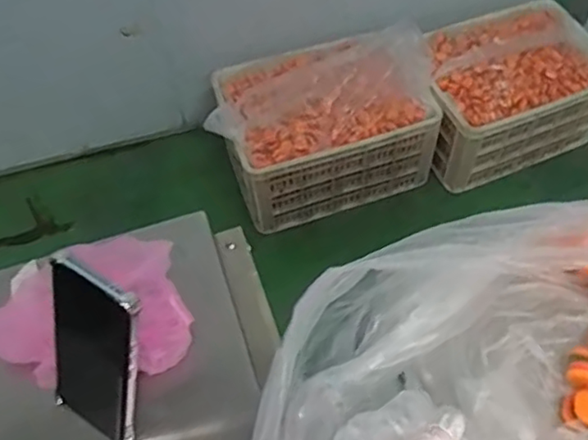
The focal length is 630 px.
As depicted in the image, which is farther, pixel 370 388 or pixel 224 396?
pixel 224 396

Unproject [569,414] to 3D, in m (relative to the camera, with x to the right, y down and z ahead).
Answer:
(0.231, 0.162, 0.516)

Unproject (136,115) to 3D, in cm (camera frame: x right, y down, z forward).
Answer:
(-42.7, -28.9, 176.0)

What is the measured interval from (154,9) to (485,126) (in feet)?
2.637

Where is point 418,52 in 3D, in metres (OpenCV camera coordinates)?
(0.302, -0.404, 1.469)

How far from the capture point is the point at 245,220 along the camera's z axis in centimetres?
196.4

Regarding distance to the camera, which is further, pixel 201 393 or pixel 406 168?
pixel 406 168

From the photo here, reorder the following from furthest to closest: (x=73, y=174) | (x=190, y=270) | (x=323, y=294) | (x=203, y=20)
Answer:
(x=73, y=174), (x=203, y=20), (x=190, y=270), (x=323, y=294)

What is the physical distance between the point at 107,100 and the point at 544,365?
1.423 meters

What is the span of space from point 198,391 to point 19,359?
0.551 ft

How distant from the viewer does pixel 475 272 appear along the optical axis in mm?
545

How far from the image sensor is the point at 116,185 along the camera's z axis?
1.760 metres

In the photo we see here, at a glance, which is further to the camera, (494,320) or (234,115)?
(234,115)

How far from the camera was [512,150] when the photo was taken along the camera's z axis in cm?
156.1

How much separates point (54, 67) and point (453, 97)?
3.086 ft

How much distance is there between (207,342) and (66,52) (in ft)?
3.459

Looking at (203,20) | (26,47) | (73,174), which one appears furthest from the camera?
(73,174)

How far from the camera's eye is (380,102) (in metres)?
1.427

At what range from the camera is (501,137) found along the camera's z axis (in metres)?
1.488

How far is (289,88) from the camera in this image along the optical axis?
1.384m

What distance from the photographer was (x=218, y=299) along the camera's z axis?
649 millimetres

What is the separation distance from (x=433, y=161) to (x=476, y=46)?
0.312 meters

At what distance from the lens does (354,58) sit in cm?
140.4
